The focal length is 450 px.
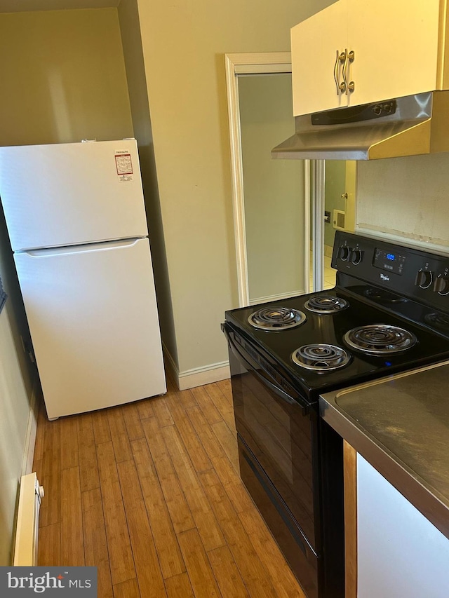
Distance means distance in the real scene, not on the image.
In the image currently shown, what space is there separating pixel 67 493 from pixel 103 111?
241cm

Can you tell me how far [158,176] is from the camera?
2.65m

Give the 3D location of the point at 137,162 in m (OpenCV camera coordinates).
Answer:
(-0.49, -0.78, 2.58)

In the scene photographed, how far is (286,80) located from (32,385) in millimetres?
3089

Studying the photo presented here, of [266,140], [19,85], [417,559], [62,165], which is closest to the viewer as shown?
[417,559]

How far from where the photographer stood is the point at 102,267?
263 cm

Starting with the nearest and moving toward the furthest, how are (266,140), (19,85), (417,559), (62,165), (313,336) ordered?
(417,559) → (313,336) → (62,165) → (19,85) → (266,140)

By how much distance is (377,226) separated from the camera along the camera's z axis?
1.79 metres

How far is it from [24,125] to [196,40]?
127 centimetres

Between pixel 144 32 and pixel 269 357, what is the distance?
1.98 metres

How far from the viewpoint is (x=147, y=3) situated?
2396 millimetres

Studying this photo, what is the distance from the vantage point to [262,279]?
167 inches

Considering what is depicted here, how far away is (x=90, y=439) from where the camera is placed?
8.56 ft

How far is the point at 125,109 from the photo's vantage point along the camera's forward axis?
3146mm

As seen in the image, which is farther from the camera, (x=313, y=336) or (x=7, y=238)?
(x=7, y=238)

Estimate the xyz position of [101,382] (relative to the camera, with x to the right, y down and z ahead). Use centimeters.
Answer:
(-76, 52, 280)

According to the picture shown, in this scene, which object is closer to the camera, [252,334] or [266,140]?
[252,334]

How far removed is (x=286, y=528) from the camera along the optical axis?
1.63 m

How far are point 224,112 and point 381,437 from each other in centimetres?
222

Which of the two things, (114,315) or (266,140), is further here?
(266,140)

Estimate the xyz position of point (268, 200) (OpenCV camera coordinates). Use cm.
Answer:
(39, -87, 403)

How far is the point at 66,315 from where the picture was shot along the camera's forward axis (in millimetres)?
2635

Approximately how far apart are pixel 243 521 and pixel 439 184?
154cm
